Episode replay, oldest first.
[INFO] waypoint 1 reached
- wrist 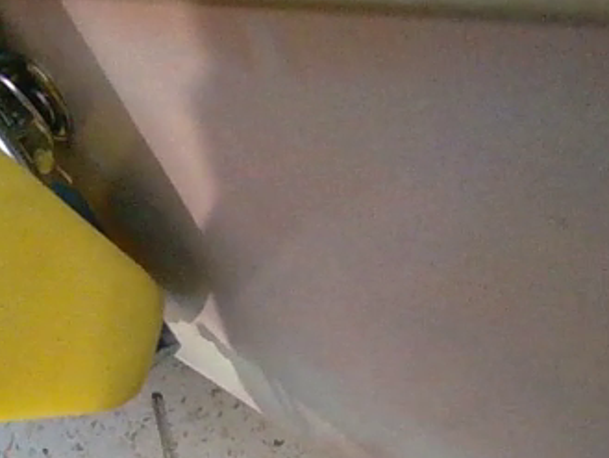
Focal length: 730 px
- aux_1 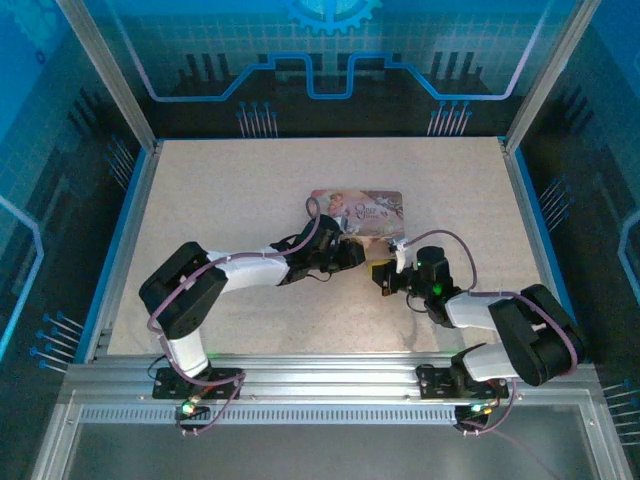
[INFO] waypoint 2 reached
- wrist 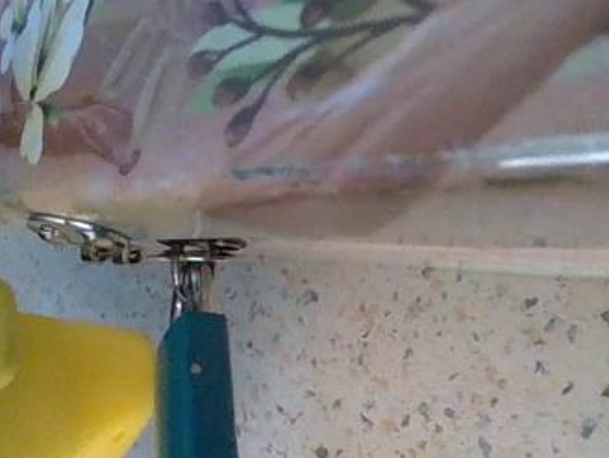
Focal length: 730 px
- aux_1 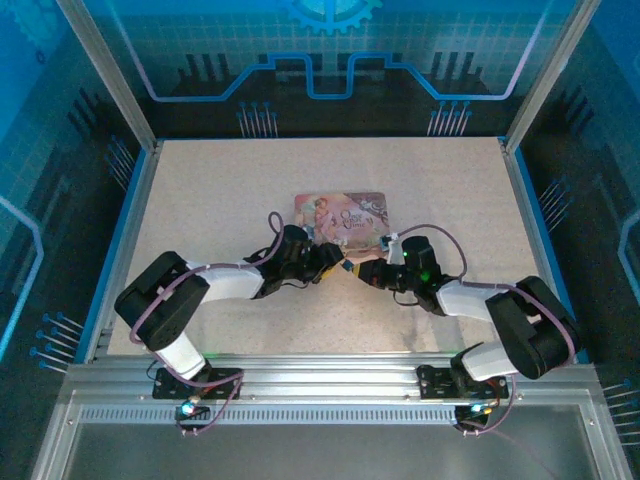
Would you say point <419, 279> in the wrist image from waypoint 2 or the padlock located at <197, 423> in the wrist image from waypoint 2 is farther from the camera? point <419, 279> in the wrist image from waypoint 2
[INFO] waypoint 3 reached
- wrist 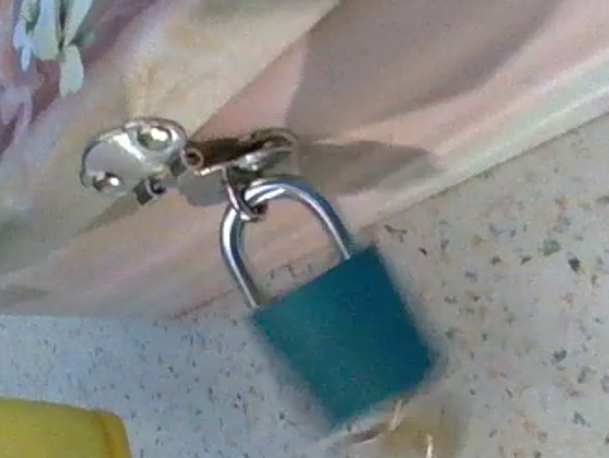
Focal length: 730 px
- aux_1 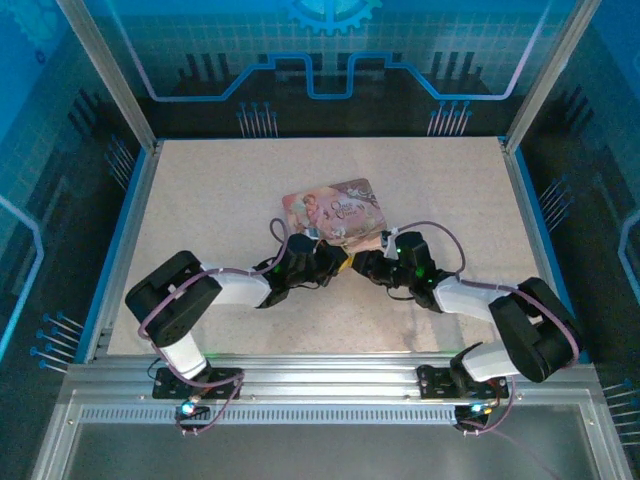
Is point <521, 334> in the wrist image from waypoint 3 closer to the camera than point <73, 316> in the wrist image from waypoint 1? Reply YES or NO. NO
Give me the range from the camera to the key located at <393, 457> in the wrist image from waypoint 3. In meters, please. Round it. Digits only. 0.16
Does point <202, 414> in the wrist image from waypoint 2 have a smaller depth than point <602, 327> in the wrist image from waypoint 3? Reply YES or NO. YES
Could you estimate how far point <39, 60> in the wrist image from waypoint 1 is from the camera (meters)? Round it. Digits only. 0.09
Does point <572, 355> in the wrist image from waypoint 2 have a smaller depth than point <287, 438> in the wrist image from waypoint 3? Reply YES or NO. YES
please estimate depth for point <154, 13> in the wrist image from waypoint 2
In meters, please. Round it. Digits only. 0.08
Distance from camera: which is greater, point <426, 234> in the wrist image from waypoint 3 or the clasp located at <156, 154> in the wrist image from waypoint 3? point <426, 234> in the wrist image from waypoint 3
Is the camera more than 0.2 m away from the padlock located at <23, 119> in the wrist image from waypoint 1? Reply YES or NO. NO
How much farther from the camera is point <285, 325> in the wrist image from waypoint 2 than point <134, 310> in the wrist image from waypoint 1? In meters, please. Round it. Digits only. 0.10
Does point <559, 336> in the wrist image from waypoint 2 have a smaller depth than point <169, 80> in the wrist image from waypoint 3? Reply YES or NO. NO
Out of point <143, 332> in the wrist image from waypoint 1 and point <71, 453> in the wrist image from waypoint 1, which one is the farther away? point <71, 453> in the wrist image from waypoint 1
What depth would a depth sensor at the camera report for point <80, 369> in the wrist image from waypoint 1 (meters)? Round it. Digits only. 0.08
